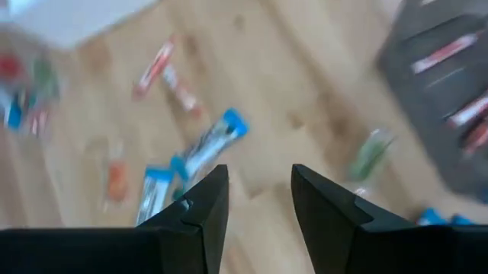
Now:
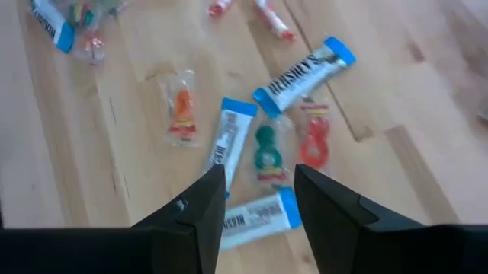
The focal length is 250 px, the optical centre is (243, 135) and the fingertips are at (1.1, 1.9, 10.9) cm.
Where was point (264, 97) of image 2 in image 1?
[178, 164]
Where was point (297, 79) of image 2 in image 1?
[203, 147]
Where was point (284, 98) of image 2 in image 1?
[192, 165]
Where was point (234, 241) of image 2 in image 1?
out of view
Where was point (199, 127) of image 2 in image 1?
[128, 191]
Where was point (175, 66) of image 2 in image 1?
[109, 138]
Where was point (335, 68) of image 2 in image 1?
[232, 137]
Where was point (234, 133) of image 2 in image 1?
[155, 196]
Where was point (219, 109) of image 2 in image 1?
[144, 175]
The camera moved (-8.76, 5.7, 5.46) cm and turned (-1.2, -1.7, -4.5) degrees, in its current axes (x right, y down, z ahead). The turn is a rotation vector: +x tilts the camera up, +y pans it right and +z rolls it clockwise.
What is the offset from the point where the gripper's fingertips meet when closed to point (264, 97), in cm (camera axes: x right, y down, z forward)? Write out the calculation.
In image 1: (178, 164)
Lens distortion: small
Without the rotation = (178, 164) rotated by (1.2, 1.7, 4.5) degrees = (184, 154)
Disparity in x = 184 − 264 = -80 px
Pixels from centre = 184 − 243 = -59 px
Depth = (focal length × move right − pixels from centre × move ahead) / disparity = (250 × (-8.76) − (-59) × 5.46) / (-80) = (-2190 − (-322.14)) / (-80) = -1867.86 / (-80) = 23.3 cm
Right of the camera = (x − centre x) × depth / focal length = (264 − 243) × 23.3 / 250 = 2.0 cm
Down from the camera = (y − centre y) × depth / focal length = (97 − 135) × 23.3 / 250 = -3.5 cm
From the fingertips = (right, down, depth) − fingertips = (2.0, -3.5, 23.3) − (1.1, 1.9, 10.9) = (0.9, -5.4, 12.4) cm
Between the fingers? no
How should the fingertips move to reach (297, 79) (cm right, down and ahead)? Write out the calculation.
In image 1: (203, 147)
Lens distortion: small
Without the rotation = (203, 147) rotated by (1.2, 1.7, 4.5) degrees = (210, 139)
Disparity in x = 210 − 297 = -87 px
Pixels from centre = 210 − 243 = -33 px
Depth = (focal length × move right − pixels from centre × move ahead) / disparity = (250 × (-8.76) − (-33) × 5.46) / (-87) = (-2190 − (-180.18)) / (-87) = -2009.82 / (-87) = 23.1 cm
Right of the camera = (x − centre x) × depth / focal length = (297 − 243) × 23.1 / 250 = 5.0 cm
Down from the camera = (y − centre y) × depth / focal length = (79 − 135) × 23.1 / 250 = -5.2 cm
From the fingertips = (right, down, depth) − fingertips = (5.0, -5.2, 23.1) − (1.1, 1.9, 10.9) = (3.9, -7.1, 12.2) cm
Between the fingers? no
